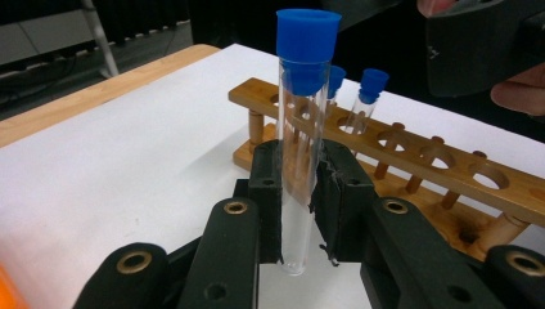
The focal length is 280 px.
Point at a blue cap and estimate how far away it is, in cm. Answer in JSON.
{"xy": [375, 77], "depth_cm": 18.3}
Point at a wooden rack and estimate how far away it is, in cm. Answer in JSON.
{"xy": [501, 189], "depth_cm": 16.5}
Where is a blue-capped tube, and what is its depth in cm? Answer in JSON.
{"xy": [307, 26], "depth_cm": 5.8}
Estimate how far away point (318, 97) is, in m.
0.068
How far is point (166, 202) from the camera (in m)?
0.256
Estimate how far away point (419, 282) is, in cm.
4.8
